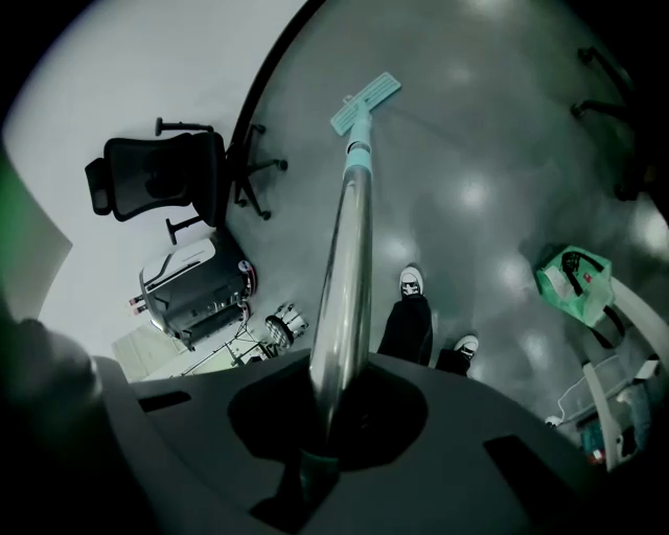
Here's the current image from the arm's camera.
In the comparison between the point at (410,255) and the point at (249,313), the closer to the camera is the point at (410,255).
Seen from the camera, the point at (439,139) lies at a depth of 439 millimeters.
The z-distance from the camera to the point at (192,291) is 1109 millimeters.
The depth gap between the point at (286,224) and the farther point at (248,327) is 1391 millimeters.
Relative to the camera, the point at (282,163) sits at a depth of 831 millimeters.
